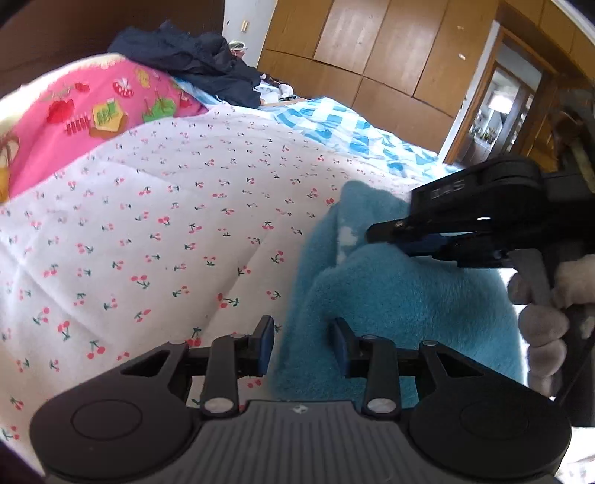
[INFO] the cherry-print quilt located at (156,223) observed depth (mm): 245
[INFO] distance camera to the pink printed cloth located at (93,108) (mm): 281
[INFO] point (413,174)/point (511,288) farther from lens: point (413,174)
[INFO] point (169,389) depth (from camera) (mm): 64
